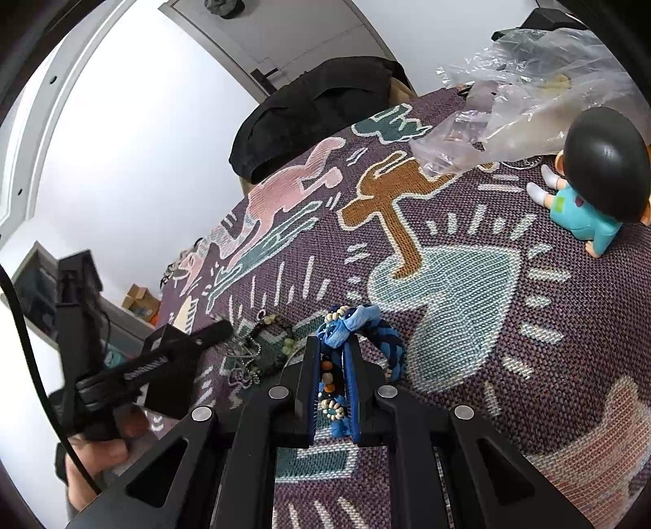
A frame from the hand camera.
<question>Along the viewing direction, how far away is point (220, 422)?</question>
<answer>6.5 cm.</answer>
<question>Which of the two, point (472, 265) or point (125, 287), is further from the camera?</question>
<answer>Point (125, 287) is farther.</answer>
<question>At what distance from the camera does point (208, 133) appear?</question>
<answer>Maybe 131.6 cm.</answer>
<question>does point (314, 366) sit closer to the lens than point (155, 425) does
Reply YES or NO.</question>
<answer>YES</answer>
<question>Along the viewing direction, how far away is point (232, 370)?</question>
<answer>It's 23.9 cm away.</answer>
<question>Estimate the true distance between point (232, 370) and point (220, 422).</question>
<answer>~19.2 cm</answer>
